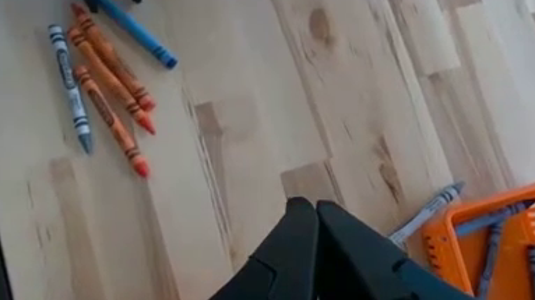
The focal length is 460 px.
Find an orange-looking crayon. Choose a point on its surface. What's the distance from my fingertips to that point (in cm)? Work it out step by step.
Where the fingertips would meet: at (321, 218), depth ~ 10.9 cm
Orange-looking crayon: at (80, 71), depth ~ 30.3 cm
Forward = object depth - fingertip depth = 30.3 - 10.9 = 19.4 cm
Right of the fingertips ~ -14.3 cm
Down from the fingertips ~ -6.5 cm
Straight-line distance = sqrt(forward**2 + right**2 + down**2) = sqrt(19.4**2 + (-14.3)**2 + (-6.5)**2) = 25.0 cm
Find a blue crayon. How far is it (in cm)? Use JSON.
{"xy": [120, 17], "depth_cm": 31.9}
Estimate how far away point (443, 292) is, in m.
0.064
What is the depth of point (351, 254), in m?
0.076
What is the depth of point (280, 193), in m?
0.323
